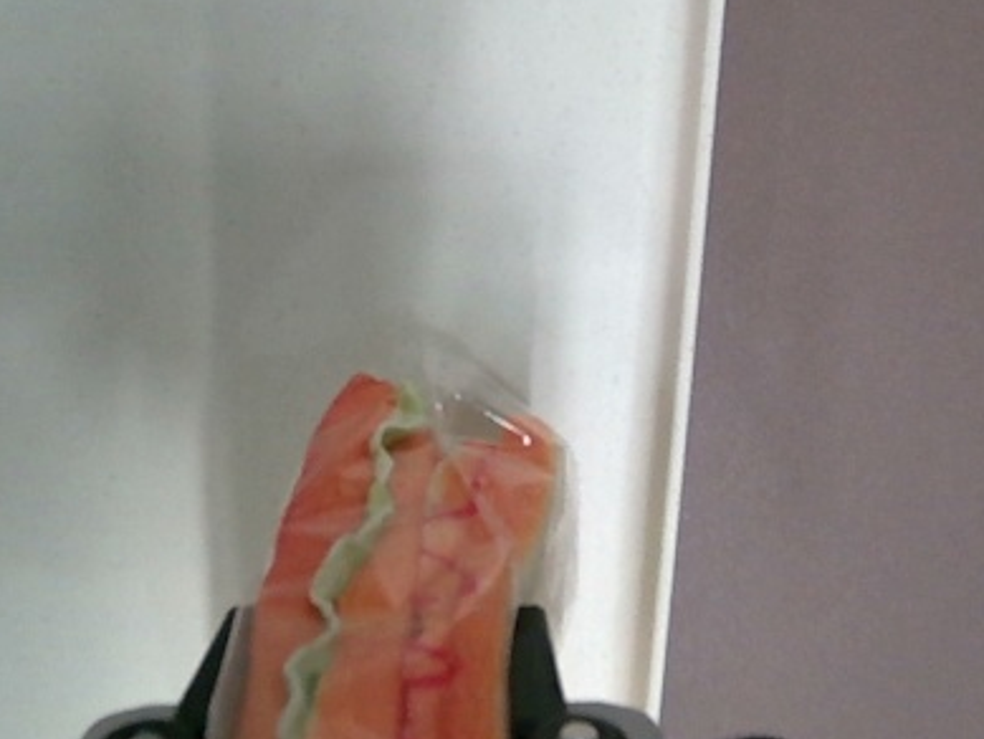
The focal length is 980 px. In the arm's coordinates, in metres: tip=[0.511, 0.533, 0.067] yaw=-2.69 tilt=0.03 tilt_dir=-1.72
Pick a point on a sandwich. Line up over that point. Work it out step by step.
Sandwich: pixel (395, 644)
Where the gripper would land: (392, 649)
Offset right in the image ≈ 0.001 m
Offset up in the image ≈ 0.009 m
Image right, in the arm's axes = (cos(yaw), sin(yaw)) = (cos(-2.69), sin(-2.69)) = (-0.900, -0.436)
Image up, in the arm's axes = (-sin(yaw), cos(yaw)) = (0.436, -0.900)
Move = offset right × image right + offset up × image up = 0.001 × (-0.900, -0.436) + 0.009 × (0.436, -0.900) = (0.003, -0.009) m
Target = tip + move = (0.511, 0.533) + (0.003, -0.009) = (0.514, 0.524) m
Distance to move = √(0.003² + (-0.009)²) = 0.009 m
Lined up before moving (within 0.02 m)? 0.009 < 0.02, so yes
